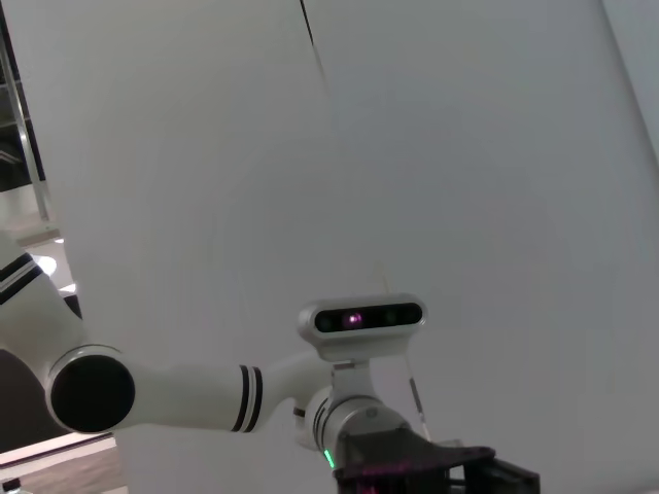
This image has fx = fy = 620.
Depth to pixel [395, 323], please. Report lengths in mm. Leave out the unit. 483
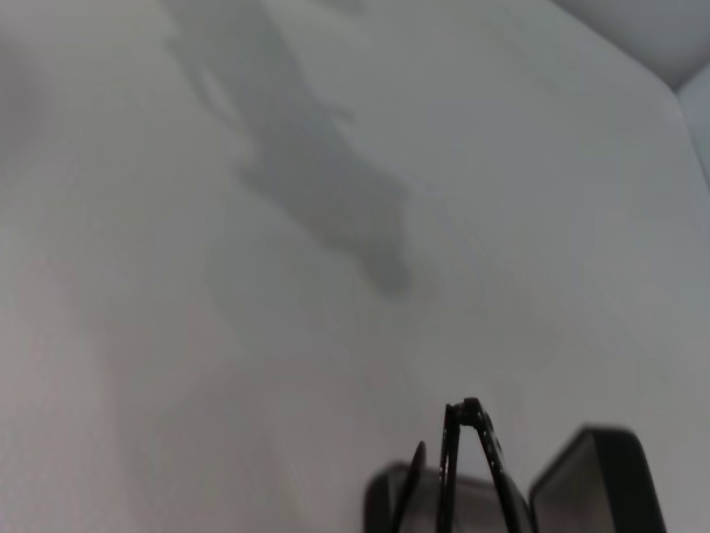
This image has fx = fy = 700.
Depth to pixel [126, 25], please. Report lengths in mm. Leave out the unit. 290
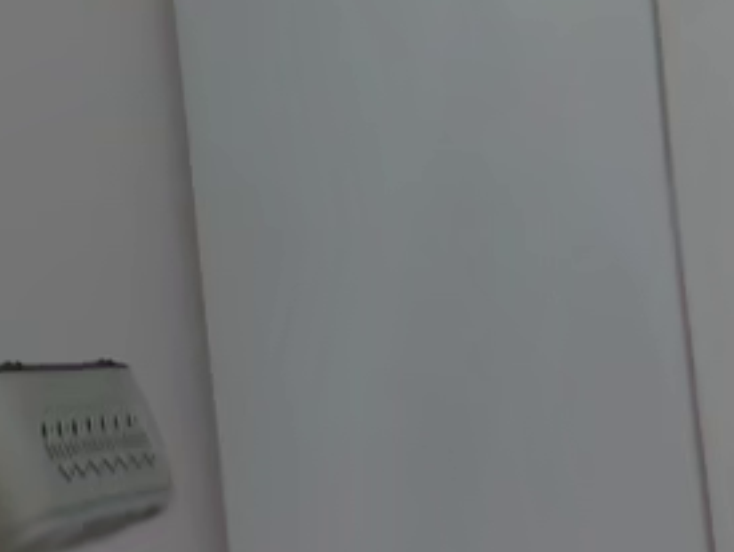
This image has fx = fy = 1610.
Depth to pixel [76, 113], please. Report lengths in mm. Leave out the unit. 959
